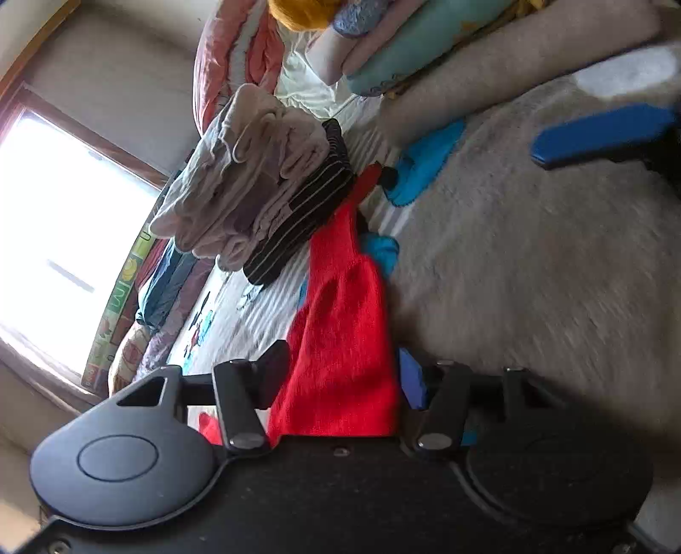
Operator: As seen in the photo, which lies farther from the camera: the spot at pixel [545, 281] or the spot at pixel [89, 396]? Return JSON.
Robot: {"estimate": "spot at pixel [89, 396]"}
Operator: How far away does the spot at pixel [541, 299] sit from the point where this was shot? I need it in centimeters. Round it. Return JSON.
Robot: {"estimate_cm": 10}
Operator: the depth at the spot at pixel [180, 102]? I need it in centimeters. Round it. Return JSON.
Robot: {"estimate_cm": 144}
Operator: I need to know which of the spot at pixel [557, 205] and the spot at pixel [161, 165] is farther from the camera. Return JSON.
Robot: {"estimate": "spot at pixel [161, 165]"}
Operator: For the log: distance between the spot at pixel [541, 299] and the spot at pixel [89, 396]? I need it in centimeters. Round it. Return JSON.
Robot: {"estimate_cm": 202}
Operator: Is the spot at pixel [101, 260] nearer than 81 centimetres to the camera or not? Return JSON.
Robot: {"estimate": false}
